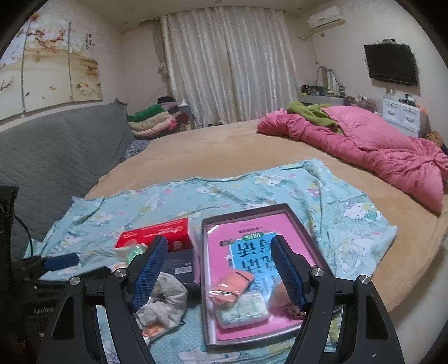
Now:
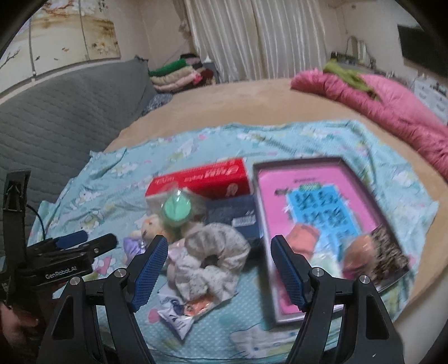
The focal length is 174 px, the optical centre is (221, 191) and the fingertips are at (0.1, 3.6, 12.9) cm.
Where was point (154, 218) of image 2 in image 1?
[122, 265]
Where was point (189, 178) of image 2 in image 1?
[146, 235]
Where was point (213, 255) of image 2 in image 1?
[160, 294]
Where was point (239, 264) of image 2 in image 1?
[180, 301]
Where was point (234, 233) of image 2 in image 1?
[173, 279]
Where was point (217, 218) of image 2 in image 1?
[165, 267]
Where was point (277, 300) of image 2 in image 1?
[214, 329]
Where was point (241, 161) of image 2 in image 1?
[187, 220]
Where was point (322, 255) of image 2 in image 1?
[251, 296]
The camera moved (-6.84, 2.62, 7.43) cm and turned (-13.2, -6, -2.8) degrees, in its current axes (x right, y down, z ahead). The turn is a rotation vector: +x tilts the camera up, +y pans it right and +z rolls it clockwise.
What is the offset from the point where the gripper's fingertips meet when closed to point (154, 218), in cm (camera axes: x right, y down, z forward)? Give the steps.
Same point in image 1: (122, 265)
Lens distortion: too large to triangulate
Depth: about 26.2 cm
Right of the camera: about -10.6 cm
Down from the camera: about 4.2 cm
From the fingertips = (right, down, depth) - fingertips = (-10.6, 4.2, 26.2) - (0.1, 3.6, 12.9) = (-10.7, 0.6, 13.3) cm
Between the fingers? no
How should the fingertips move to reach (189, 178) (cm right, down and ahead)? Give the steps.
Same point in image 1: (146, 235)
Lens distortion: too large to triangulate
Depth: about 28.3 cm
Right of the camera = (x - centre x) * depth / focal length = (189 - 221) * 28.3 / 174 = -5.2 cm
Down from the camera = (y - centre y) * depth / focal length = (178 - 191) * 28.3 / 174 = -2.1 cm
From the fingertips = (right, down, depth) - fingertips = (-5.2, -2.1, 28.3) - (0.1, 3.6, 12.9) = (-5.3, -5.7, 15.4) cm
Between the fingers? no
